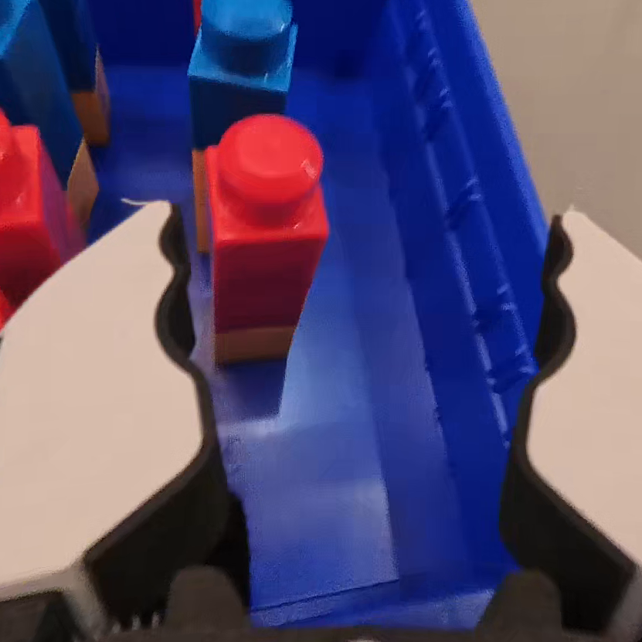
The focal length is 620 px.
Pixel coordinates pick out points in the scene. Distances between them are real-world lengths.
What is the Euclidean distance between the spot at (94, 324) and the spot at (422, 154)?
21 cm
How far back from the lens is the spot at (14, 214)?
16 cm
Quick check: how far is the spot at (151, 196) from the spot at (427, 546)?
20 cm
From where this photo was taken, how far away is the spot at (491, 229)?
23 cm
What's the as-the-crow-flies distance from the spot at (491, 229) to the spot at (386, 84)?
13 cm
Okay, how far behind the spot at (94, 324) does the spot at (151, 196) sit?
21 cm
Estimate depth: the spot at (422, 154).
28 cm
